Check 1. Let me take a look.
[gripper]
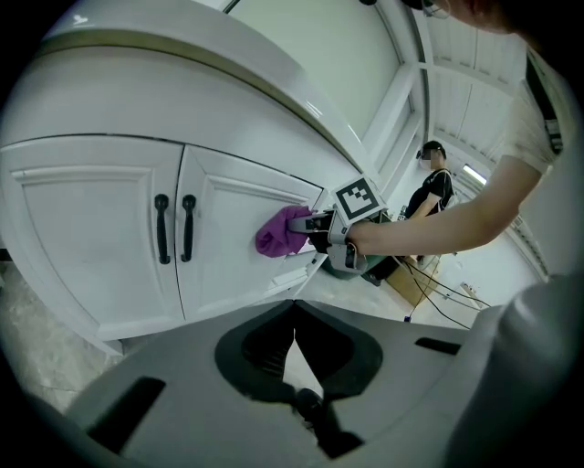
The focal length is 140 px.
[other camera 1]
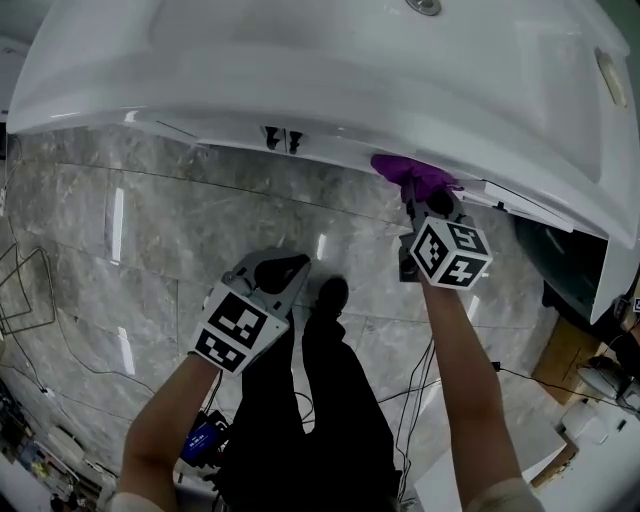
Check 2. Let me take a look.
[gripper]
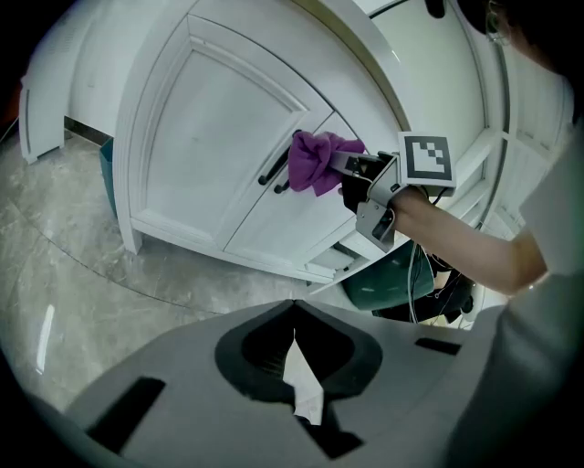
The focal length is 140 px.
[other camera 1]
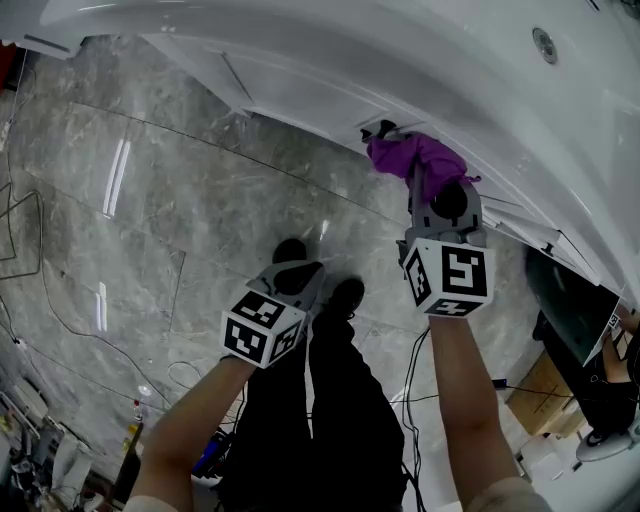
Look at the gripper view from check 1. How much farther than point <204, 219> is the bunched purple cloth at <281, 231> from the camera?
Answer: 84 millimetres
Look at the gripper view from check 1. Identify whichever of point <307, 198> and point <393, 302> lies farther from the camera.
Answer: point <393, 302>
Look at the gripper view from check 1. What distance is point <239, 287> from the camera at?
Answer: 384 millimetres
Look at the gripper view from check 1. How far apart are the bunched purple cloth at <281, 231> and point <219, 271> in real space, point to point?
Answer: 169 millimetres
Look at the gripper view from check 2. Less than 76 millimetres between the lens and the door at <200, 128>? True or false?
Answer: false
